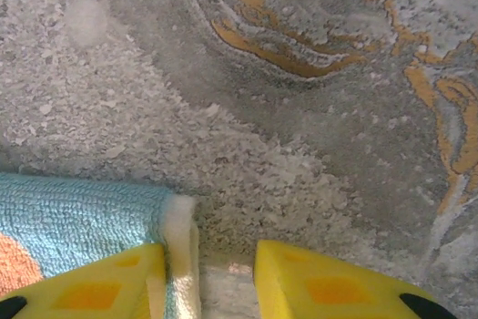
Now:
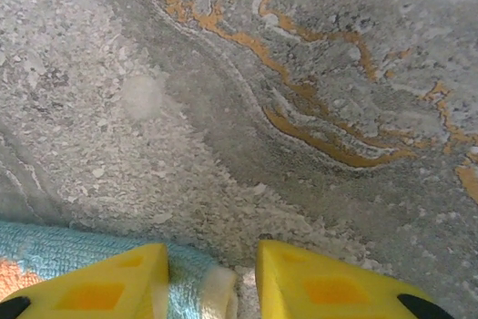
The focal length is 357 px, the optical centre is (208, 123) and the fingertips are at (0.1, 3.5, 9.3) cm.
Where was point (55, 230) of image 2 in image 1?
[1, 175]
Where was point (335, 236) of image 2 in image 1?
[291, 153]
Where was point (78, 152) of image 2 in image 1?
[23, 89]
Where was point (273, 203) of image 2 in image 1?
[227, 124]
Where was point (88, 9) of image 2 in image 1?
out of view
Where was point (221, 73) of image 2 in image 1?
out of view
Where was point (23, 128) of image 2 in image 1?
out of view
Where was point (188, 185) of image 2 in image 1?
[139, 113]
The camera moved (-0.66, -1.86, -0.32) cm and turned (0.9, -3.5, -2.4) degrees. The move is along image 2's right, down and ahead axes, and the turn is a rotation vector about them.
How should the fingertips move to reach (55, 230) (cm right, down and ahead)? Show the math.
Match in image 1: (1, 175)
Lens distortion: small
With the camera's turn undone = (1, 175) rotated by (-0.9, 3.5, 2.4) degrees = (27, 171)
Disparity in y = 171 - 230 = -59 px
Pixels from centre = 171 - 123 = 48 px
Depth = (focal length * move down - pixels from centre * move ahead) / disparity = (357 * (-1.86) - 48 * (-0.32)) / (-59) = (-664.02 - (-15.36)) / (-59) = -648.66 / (-59) = 11.0 cm
Right of the camera = (x - centre x) * depth / focal length = (55 - 208) * 11.0 / 357 = -4.7 cm
Down from the camera = (y - centre y) * depth / focal length = (230 - 123) * 11.0 / 357 = 3.3 cm
From the fingertips = (right, down, depth) - fingertips = (-4.7, 3.3, 11.0) - (0.1, 3.5, 9.3) = (-4.8, -0.2, 1.7) cm
Between the fingers? no
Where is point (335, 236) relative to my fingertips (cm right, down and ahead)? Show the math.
Match in image 1: (291, 153)
Lens distortion: small
With the camera's turn undone = (291, 153) rotated by (-0.9, 3.5, 2.4) degrees = (313, 163)
Disparity in y = 163 - 236 = -73 px
Pixels from centre = 163 - 123 = 40 px
Depth = (focal length * move down - pixels from centre * move ahead) / disparity = (357 * (-1.86) - 40 * (-0.32)) / (-73) = (-664.02 - (-12.8)) / (-73) = -651.22 / (-73) = 8.9 cm
Right of the camera = (x - centre x) * depth / focal length = (335 - 208) * 8.9 / 357 = 3.2 cm
Down from the camera = (y - centre y) * depth / focal length = (236 - 123) * 8.9 / 357 = 2.8 cm
From the fingertips = (right, down, depth) - fingertips = (3.2, 2.8, 8.9) - (0.1, 3.5, 9.3) = (3.1, -0.7, -0.4) cm
Between the fingers? maybe
